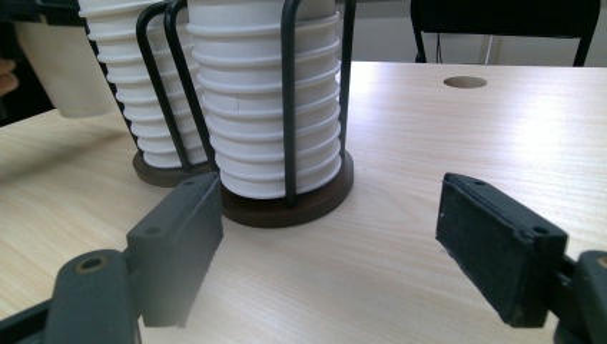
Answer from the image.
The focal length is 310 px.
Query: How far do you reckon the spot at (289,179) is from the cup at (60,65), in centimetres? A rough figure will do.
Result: 25 centimetres
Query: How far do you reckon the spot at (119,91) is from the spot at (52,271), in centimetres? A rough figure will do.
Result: 13 centimetres
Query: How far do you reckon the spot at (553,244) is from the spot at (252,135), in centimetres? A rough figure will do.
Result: 14 centimetres
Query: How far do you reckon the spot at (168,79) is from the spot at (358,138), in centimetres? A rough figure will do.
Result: 17 centimetres
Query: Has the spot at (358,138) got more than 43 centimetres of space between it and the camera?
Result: no
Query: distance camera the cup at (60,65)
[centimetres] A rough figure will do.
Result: 28 centimetres
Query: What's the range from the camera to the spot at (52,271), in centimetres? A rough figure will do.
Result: 18 centimetres
